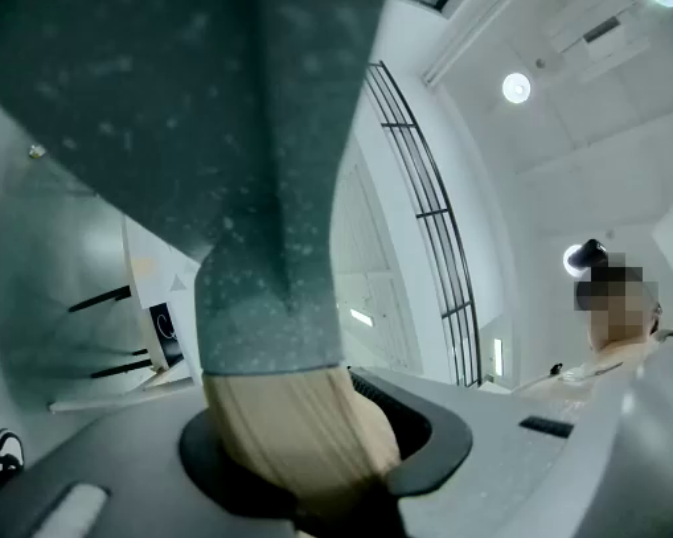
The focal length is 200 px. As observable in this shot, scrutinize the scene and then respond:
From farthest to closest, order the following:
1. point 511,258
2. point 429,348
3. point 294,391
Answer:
point 511,258 → point 429,348 → point 294,391

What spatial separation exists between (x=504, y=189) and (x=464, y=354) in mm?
2944

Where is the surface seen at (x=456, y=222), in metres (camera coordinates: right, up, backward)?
(1.959, 0.759, -2.947)

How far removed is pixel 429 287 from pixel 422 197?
1316 mm

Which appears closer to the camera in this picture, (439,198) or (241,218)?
(241,218)

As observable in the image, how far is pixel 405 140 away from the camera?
274.8 centimetres

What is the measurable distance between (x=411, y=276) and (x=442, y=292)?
710 mm

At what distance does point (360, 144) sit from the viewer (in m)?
2.360

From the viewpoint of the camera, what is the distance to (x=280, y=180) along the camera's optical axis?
100mm

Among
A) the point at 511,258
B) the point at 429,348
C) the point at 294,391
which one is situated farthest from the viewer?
the point at 511,258

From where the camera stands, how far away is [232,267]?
0.098 m

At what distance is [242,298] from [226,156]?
3.21 inches

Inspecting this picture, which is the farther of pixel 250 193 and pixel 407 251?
pixel 407 251

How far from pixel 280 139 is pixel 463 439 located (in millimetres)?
223

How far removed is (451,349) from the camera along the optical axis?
2676 millimetres

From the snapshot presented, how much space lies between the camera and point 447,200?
109.21 inches

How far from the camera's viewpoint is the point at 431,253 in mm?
2678

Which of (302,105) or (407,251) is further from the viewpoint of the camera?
(407,251)

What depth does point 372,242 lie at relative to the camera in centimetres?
330.6

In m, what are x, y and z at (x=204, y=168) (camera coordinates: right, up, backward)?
(-0.077, 0.059, -0.097)

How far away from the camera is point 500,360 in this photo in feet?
12.951

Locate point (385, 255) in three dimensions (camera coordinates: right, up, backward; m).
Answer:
(0.760, 0.207, -3.049)

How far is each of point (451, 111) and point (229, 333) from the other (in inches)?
196.44
